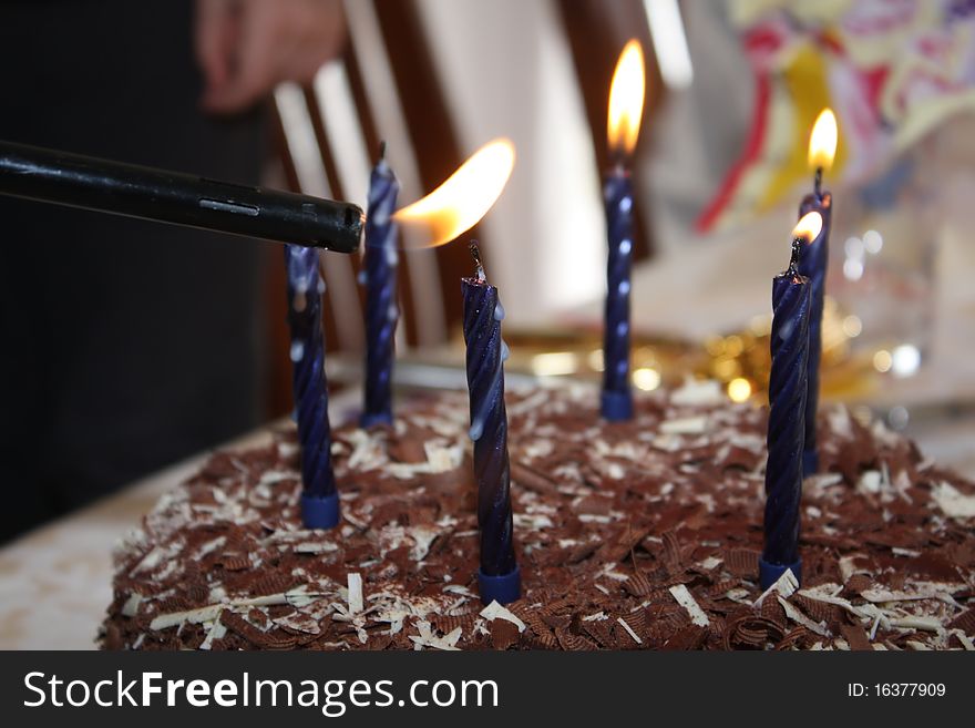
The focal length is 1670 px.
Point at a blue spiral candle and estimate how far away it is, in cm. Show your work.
Pixel: (786, 412)
Edges: (769, 585), (802, 219)
Size in the image = √((802 − 769)² + (585 − 219)²) = 367 px
True size ≈ 6.8 cm
Distance = focal length × true size / size in the image = 1670 × 6.8 / 367 = 30.9 cm
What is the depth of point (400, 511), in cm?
35.9
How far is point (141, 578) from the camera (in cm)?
34.6
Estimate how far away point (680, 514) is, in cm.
35.5
